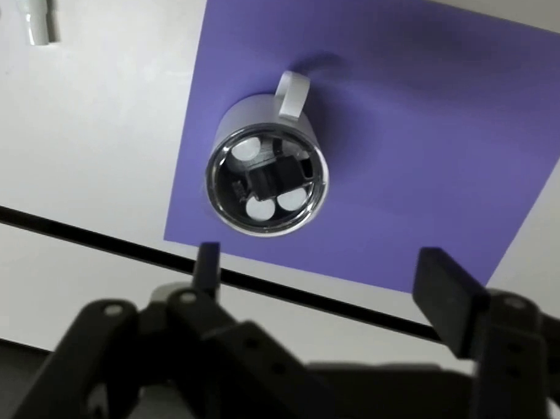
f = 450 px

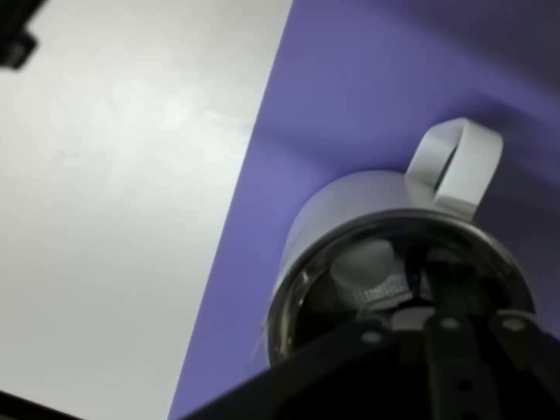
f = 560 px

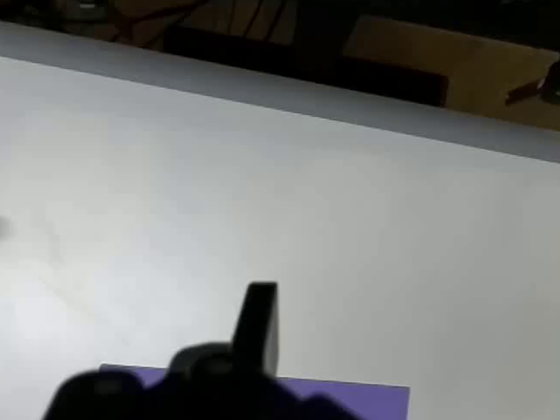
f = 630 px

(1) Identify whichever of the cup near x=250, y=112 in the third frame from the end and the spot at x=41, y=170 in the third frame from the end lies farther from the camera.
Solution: The spot at x=41, y=170 in the third frame from the end
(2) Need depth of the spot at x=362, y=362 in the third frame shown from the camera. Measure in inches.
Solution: 26.1 inches
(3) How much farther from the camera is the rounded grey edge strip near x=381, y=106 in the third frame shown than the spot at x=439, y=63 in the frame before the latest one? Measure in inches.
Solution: 16.2 inches
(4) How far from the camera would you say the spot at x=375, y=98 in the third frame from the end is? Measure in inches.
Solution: 15.4 inches
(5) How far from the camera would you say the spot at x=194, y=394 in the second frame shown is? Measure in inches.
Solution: 11.5 inches
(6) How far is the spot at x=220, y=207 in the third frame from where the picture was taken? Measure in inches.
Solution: 25.8 inches
